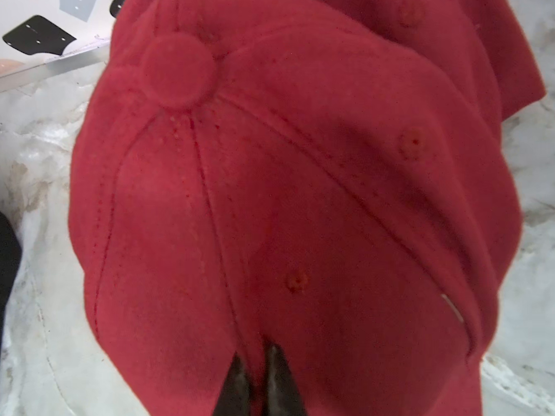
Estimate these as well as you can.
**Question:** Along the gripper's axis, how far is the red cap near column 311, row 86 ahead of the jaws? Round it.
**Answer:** 0.02 m

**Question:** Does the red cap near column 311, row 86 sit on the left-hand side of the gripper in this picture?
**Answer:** no

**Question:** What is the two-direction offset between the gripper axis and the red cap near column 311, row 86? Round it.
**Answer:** 0.01 m right, 0.08 m up

